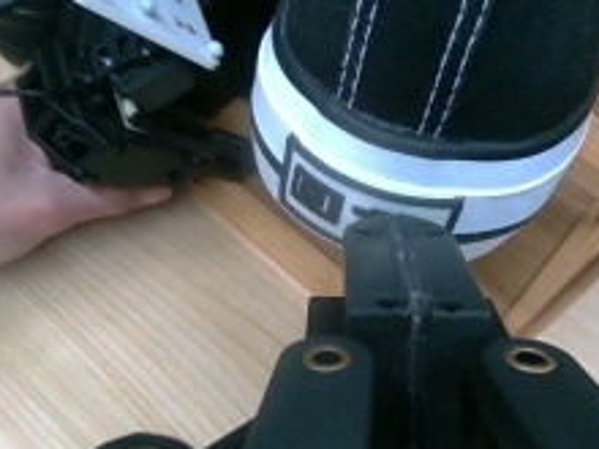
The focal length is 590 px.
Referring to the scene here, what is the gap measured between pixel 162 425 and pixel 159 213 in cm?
12.9

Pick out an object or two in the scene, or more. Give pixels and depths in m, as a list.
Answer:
- sneaker [439, 63]: 0.124 m

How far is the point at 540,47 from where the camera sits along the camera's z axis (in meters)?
0.120

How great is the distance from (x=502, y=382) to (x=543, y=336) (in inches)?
12.25

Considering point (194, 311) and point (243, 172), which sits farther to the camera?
point (243, 172)

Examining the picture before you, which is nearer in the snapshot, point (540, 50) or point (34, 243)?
point (540, 50)

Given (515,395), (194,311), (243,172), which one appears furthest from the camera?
(243,172)

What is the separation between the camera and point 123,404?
30.3 centimetres

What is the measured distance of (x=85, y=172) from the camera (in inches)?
10.86

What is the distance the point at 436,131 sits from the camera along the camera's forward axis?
0.132 metres

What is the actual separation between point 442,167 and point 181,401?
22.6 cm

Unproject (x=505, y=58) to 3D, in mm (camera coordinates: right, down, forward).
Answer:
(43, -34, 121)

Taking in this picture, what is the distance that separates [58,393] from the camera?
0.303m

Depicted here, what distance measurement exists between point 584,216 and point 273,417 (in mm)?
385

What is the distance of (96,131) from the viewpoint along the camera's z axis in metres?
0.265

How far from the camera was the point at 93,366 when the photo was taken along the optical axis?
0.313m

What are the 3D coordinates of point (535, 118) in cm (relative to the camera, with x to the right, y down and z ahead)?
(5.2, -2.4, 12.9)

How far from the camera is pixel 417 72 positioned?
12.6cm
